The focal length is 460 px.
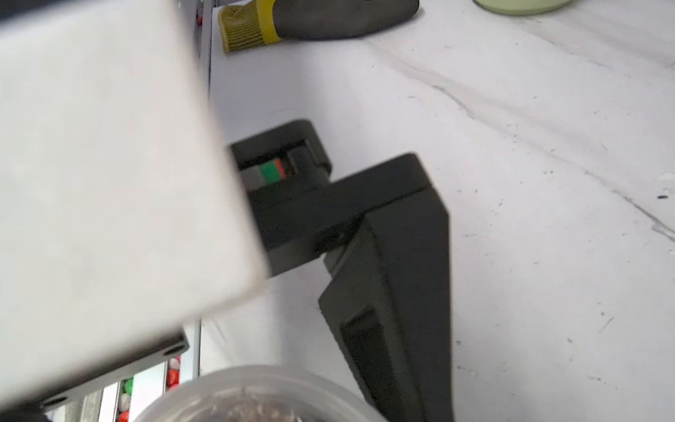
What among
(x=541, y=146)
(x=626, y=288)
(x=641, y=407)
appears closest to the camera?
(x=641, y=407)

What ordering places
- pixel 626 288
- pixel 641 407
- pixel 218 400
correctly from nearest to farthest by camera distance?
pixel 218 400 < pixel 641 407 < pixel 626 288

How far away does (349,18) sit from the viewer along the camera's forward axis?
1.489ft

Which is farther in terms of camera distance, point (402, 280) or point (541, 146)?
point (541, 146)

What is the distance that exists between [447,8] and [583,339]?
0.32m

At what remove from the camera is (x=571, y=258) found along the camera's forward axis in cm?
28.5

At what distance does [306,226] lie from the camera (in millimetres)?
104

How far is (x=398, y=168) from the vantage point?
11.1cm

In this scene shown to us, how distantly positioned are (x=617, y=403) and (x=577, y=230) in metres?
0.10

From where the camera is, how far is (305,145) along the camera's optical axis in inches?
4.68

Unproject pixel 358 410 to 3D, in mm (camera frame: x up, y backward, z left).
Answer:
(-36, -87, -4)

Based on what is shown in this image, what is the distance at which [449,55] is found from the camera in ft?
1.39

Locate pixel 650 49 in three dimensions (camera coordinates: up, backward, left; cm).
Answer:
(10.3, -40.0, -21.8)

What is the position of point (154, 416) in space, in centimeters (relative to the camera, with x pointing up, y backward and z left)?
(-3.8, -8.3, 3.7)

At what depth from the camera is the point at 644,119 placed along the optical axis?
1.154 ft

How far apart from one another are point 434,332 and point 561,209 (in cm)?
22.8

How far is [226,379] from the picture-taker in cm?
8.9

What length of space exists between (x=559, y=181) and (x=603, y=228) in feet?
0.13

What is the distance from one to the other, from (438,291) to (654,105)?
318 mm

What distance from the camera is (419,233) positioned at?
0.11 m

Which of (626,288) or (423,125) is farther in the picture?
(423,125)

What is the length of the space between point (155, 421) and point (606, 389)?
22.6cm

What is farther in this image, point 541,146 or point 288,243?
point 541,146
